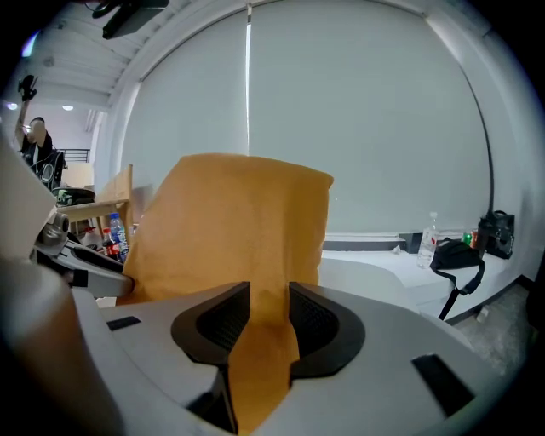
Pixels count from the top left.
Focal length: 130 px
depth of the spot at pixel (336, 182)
18.7 inches
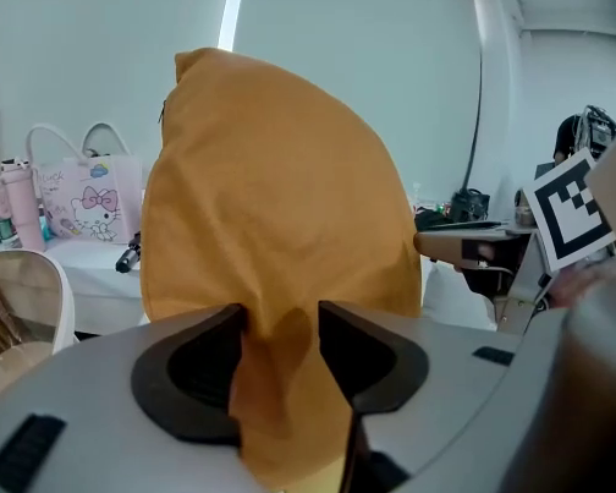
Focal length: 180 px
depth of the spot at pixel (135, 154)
14.9 inches
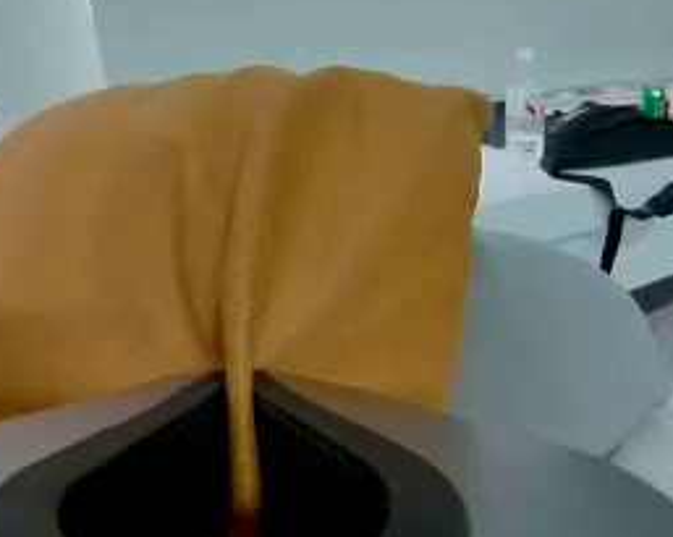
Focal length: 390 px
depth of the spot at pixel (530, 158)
29.4 inches
